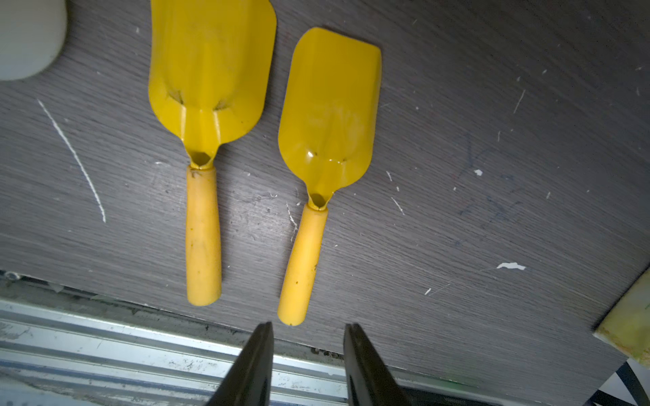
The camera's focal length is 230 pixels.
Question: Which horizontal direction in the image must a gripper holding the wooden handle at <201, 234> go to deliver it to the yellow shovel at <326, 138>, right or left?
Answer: right

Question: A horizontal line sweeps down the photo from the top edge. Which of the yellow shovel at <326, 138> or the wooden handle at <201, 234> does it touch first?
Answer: the yellow shovel

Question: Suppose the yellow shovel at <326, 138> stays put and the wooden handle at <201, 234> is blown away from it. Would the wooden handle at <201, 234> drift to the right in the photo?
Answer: no

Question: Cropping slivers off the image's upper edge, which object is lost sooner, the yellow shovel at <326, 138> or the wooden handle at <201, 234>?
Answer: the yellow shovel

